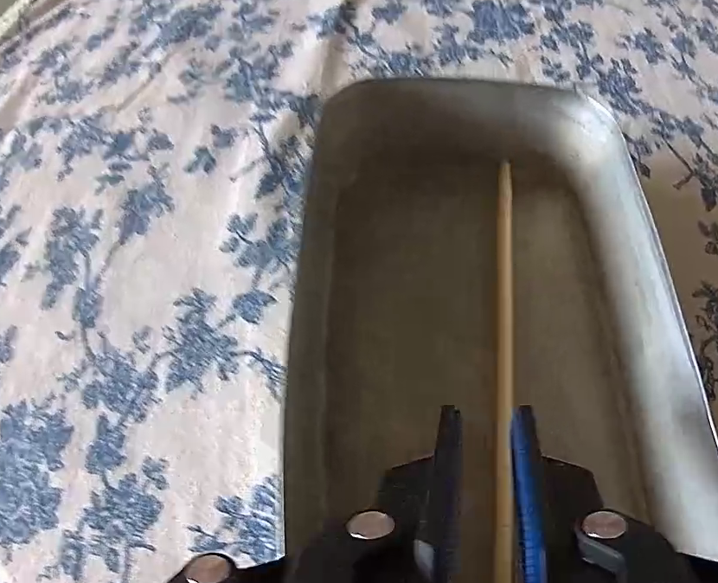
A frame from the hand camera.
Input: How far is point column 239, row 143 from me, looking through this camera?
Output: 27.2 cm.
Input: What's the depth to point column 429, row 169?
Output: 24.7 cm.
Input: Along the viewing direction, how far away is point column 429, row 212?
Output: 23.8 cm.
